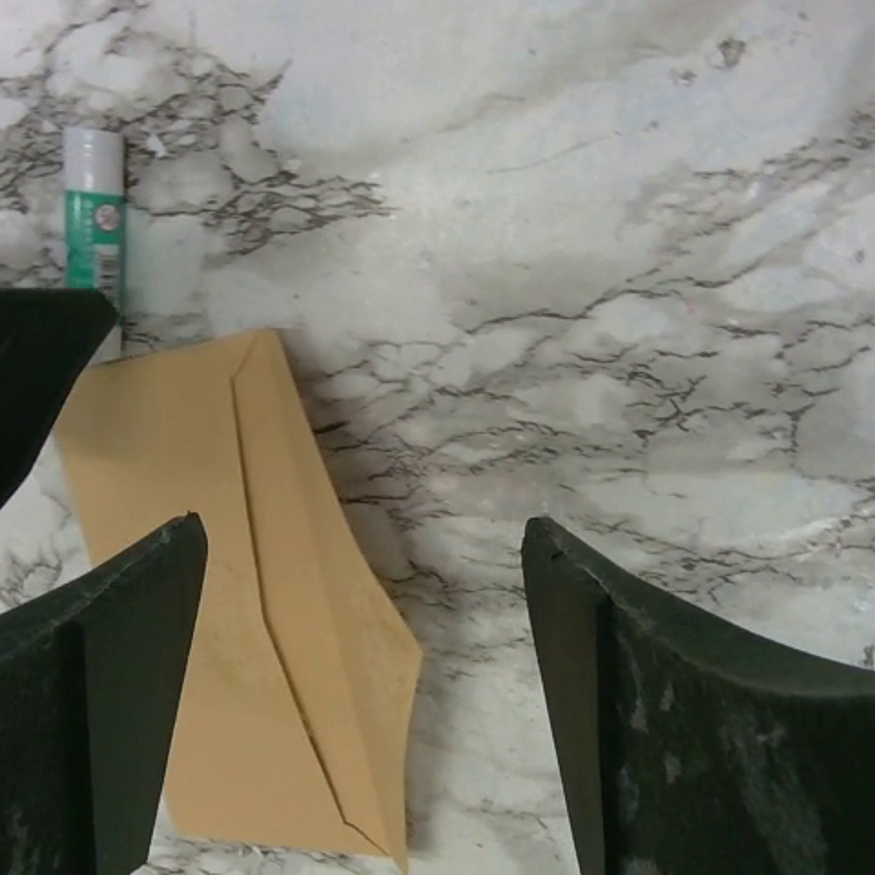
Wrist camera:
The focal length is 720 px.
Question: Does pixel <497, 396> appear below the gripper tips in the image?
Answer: No.

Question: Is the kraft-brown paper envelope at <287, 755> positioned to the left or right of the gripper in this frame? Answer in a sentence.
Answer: I'm going with left.

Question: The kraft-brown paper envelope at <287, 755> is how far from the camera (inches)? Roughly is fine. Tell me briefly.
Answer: Approximately 12 in.

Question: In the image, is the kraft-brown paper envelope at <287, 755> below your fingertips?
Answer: Yes.

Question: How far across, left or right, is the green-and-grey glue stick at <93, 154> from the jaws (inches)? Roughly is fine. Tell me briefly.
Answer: Approximately 4 in to the left.

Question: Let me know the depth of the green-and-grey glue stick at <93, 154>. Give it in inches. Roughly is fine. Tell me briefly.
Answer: 10 in.

